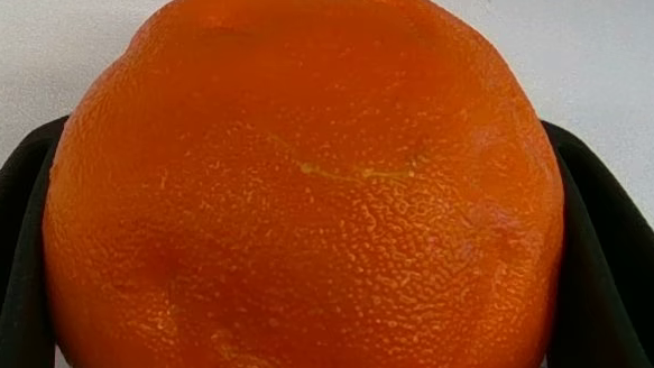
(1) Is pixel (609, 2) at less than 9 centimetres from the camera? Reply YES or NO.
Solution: NO
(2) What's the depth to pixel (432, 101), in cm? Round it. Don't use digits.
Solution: nine centimetres
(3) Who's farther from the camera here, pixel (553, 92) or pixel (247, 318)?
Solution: pixel (553, 92)
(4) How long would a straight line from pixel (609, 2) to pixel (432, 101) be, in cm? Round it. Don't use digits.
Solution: twelve centimetres
